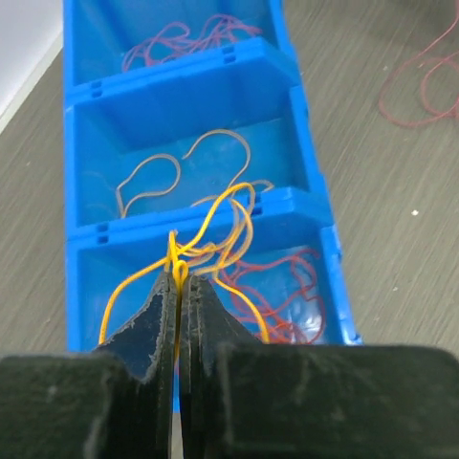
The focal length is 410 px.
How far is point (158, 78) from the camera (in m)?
0.40
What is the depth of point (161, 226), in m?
0.35
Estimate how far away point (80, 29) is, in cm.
46.2
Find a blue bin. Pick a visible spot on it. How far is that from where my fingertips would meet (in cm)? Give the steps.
Where the fingertips would meet: pixel (184, 281), depth ~ 14.9 cm
Blue bin: pixel (143, 120), depth ~ 45.4 cm
Ahead = object depth - fingertip depth = 45.4 - 14.9 = 30.5 cm
Right of the fingertips ~ -5.1 cm
Down from the fingertips ~ -14.0 cm
Straight-line distance = sqrt(ahead**2 + right**2 + down**2) = sqrt(30.5**2 + (-5.1)**2 + (-14.0)**2) = 33.9 cm
